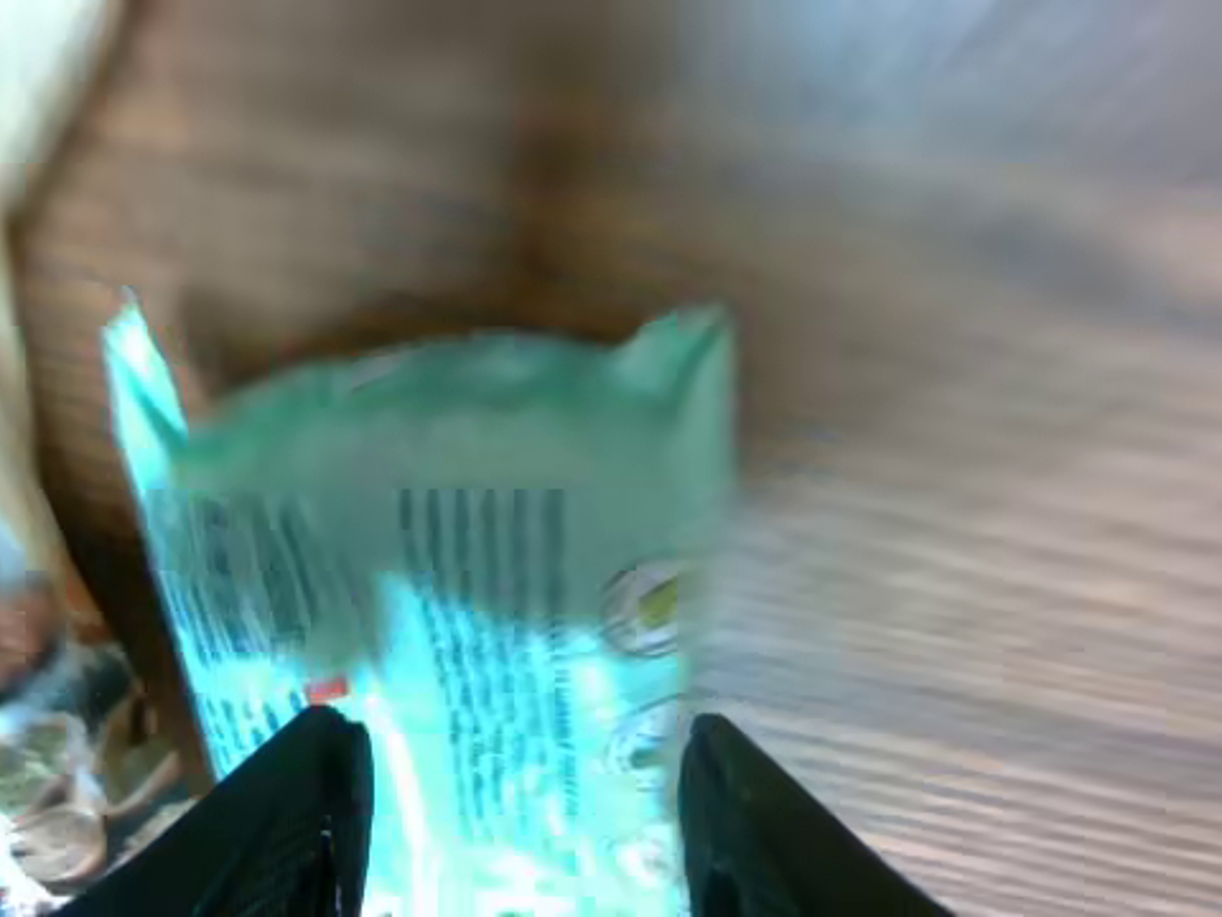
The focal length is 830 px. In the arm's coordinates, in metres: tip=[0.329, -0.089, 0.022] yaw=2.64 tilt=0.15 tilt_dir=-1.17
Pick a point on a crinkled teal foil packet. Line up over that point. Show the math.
Crinkled teal foil packet: pixel (441, 510)
Spot straight below the gripper: (519, 703)
Gap right in the image ≈ -0.009 m
Gap up in the image ≈ 0.026 m
Image right, in the arm's axes = (cos(yaw), sin(yaw)) = (cos(2.64), sin(2.64)) = (-0.877, 0.481)
Image up, in the arm's axes = (-sin(yaw), cos(yaw)) = (-0.481, -0.877)
Move = gap right * image right + gap up * image up = -0.009 * (-0.877, 0.481) + 0.026 * (-0.481, -0.877) = (-0.005, -0.027) m
Goal = tip + move = (0.329, -0.089) + (-0.005, -0.027) = (0.324, -0.116) m
Length of the move = sqrt((-0.005)^2 + (-0.027)^2) = 0.027 m
Lined up to begin with (within 0.02 m)? 0.027 >= 0.02, so no
